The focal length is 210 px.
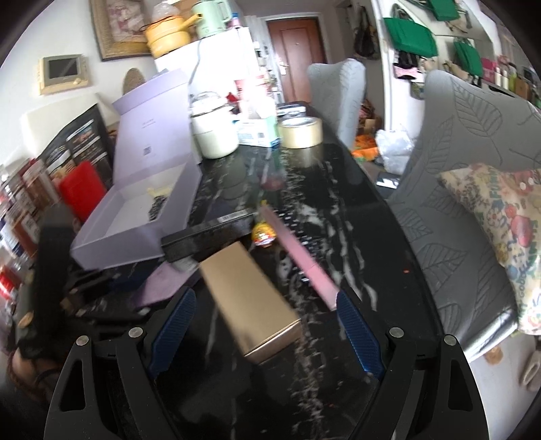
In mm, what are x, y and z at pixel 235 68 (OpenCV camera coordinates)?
(-150, -797, 784)

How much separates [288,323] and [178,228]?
21.1cm

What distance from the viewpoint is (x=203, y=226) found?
236 millimetres

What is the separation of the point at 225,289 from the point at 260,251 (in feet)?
0.270

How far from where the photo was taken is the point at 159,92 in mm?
401

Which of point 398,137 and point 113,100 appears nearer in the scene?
point 113,100

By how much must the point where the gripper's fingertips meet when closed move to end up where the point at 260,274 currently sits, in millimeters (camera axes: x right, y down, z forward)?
(-6, -2, 37)

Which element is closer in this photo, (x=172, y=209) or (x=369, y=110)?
(x=172, y=209)

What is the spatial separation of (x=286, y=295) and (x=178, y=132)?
1.314 feet

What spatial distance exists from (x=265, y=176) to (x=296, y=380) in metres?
0.312

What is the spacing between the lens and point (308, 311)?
0.173 metres

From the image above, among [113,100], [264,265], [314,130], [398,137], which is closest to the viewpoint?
[264,265]

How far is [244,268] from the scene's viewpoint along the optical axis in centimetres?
17.3

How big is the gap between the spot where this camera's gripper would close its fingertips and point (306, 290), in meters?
0.072

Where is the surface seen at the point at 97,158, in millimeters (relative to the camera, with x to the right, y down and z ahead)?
(-423, -182, 371)

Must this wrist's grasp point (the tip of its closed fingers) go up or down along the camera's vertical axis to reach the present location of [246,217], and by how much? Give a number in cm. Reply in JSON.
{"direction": "up", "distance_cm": 5.2}

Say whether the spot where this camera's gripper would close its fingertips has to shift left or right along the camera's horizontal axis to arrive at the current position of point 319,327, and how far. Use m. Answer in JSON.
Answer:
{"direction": "right", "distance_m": 0.044}

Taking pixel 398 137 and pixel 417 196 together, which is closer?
pixel 417 196

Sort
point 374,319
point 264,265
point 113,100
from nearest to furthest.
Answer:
point 374,319 < point 264,265 < point 113,100

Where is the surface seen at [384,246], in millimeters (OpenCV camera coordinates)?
(130, 17, 203)

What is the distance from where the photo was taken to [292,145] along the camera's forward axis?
1.399ft

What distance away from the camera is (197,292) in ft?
0.688

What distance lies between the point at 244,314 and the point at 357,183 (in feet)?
0.841

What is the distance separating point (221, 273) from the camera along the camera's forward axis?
175 millimetres

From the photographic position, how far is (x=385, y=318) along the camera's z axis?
0.485ft

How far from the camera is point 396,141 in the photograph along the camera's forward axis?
147.1cm

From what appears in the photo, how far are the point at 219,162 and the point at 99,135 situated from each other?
336mm
